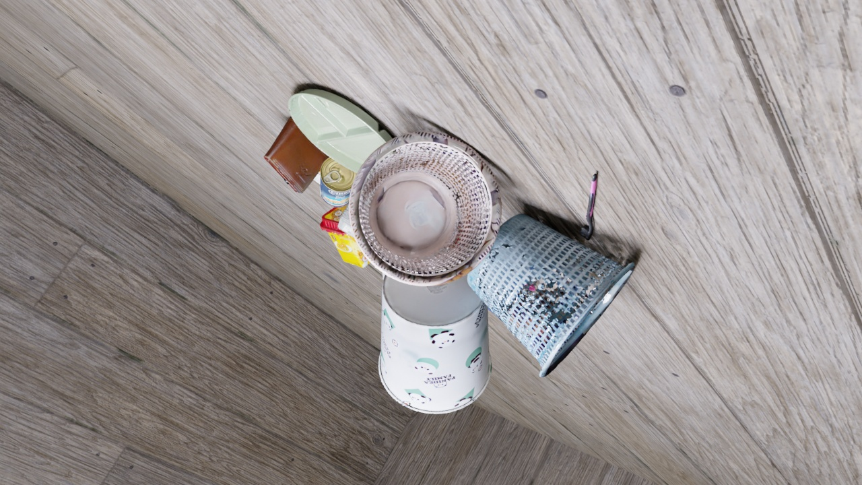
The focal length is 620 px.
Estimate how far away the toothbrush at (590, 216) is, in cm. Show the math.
Edge pixels: (598, 171), (584, 238)
True size across the line of sight ≈ 9.7 cm
Size in pixels = √((598 − 584)² + (238 − 171)²) = 68 px
Depth = focal length × true size ÷ size in pixels = 620 × 9.7 ÷ 68 = 88.4 cm
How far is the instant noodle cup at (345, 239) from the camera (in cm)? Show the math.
Edge pixels: (336, 207), (361, 268)
True size across the line of sight ≈ 14.8 cm
Size in pixels = √((361 − 336)² + (268 − 207)²) = 66 px
Depth = focal length × true size ÷ size in pixels = 620 × 14.8 ÷ 66 = 139.0 cm
